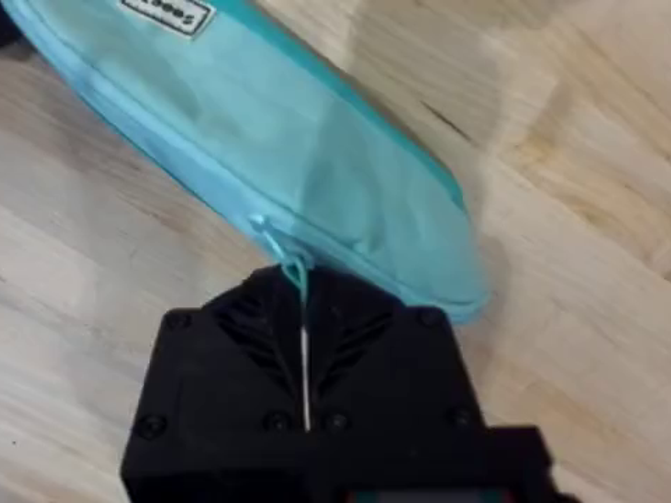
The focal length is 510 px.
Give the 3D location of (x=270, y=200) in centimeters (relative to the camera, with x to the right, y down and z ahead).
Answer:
(-2.5, -1.9, 19.2)

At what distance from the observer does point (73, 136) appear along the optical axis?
0.261 meters

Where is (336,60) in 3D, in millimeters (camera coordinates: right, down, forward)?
(0, -92, 245)

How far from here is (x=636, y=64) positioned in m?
0.245

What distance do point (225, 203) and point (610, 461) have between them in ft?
1.047

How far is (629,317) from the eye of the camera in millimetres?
306

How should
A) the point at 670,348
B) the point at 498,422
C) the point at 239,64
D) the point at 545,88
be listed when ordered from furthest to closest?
the point at 498,422, the point at 670,348, the point at 545,88, the point at 239,64

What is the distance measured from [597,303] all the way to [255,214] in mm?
214

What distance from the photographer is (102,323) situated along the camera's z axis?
12.36 inches

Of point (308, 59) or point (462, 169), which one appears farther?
point (462, 169)

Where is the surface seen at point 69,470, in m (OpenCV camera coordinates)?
(-0.201, 0.165, 0.374)

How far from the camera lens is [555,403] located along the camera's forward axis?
0.335 meters

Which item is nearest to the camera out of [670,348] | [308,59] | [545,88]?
[308,59]

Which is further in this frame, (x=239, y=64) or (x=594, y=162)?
(x=594, y=162)

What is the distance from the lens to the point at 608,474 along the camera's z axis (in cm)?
36.2

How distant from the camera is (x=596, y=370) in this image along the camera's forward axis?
1.060 feet

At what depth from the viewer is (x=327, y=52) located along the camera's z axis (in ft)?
0.797

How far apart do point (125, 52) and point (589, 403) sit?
1.075 ft

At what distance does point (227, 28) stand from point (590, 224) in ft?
0.685

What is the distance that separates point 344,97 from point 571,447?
0.280 metres

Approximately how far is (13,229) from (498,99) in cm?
27.5

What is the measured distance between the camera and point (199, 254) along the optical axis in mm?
291

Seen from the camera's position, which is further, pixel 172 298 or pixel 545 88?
pixel 172 298
